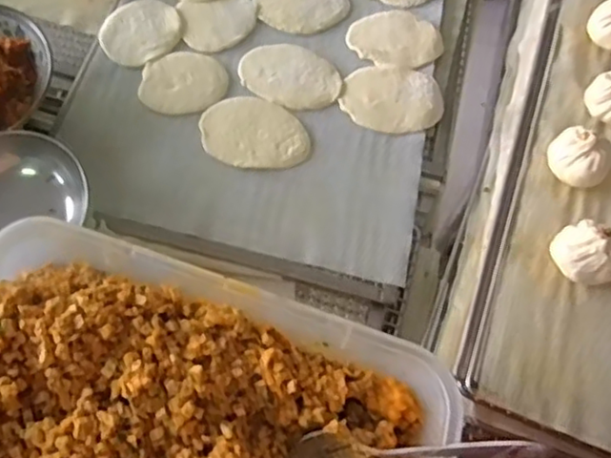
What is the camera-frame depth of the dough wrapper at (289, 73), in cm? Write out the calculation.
Edges: (242, 56), (339, 96)
True size across the line of sight ≈ 12.1 cm
Size in the image = sqrt((339 - 242)^2 + (96 - 56)^2) = 105 px
Focal length ≈ 660 px
Distance = focal length * true size / size in the image = 660 * 12.1 / 105 = 76.1 cm
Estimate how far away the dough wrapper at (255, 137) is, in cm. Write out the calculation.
Edges: (200, 138), (310, 138)
True size across the line of sight ≈ 12.1 cm
Size in the image = 310 - 200 = 110 px
Distance = focal length * true size / size in the image = 660 * 12.1 / 110 = 72.6 cm
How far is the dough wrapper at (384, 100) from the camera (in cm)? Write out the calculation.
Edges: (340, 94), (443, 112)
True size across the line of sight ≈ 11.8 cm
Size in the image = sqrt((443 - 340)^2 + (112 - 94)^2) = 105 px
Distance = focal length * true size / size in the image = 660 * 11.8 / 105 = 74.2 cm
